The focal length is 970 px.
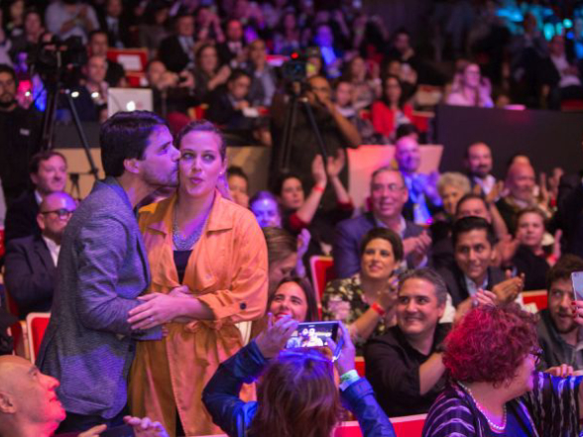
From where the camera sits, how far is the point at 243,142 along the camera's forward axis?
6.79 meters

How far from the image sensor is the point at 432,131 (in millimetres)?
7486

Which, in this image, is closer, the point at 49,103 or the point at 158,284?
the point at 158,284

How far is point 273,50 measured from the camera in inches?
388

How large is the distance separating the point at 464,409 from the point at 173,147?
1.09 metres

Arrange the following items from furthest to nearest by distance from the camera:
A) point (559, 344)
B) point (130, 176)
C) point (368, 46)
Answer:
point (368, 46) → point (559, 344) → point (130, 176)

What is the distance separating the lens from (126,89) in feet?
19.9

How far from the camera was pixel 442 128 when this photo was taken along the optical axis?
24.1 feet

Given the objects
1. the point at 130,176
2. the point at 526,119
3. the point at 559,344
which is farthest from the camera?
the point at 526,119

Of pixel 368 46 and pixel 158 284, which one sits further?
pixel 368 46

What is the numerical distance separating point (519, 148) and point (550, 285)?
3.95 metres

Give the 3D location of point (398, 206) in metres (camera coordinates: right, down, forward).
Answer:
(0.57, -0.06, 5.18)

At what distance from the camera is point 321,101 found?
6.30 metres

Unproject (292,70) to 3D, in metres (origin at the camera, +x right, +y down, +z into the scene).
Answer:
(0.01, -0.93, 6.06)

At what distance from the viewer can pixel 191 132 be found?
2.91 m

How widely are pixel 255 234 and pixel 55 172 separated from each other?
2276mm

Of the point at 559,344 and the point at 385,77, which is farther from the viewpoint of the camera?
the point at 385,77

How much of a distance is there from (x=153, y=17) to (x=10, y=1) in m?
1.38

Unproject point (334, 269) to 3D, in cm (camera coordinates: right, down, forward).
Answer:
(22, 26, 500)

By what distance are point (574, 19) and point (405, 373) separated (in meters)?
8.55

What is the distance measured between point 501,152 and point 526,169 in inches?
54.8

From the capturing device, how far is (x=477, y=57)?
36.7ft

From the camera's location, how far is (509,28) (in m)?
11.4
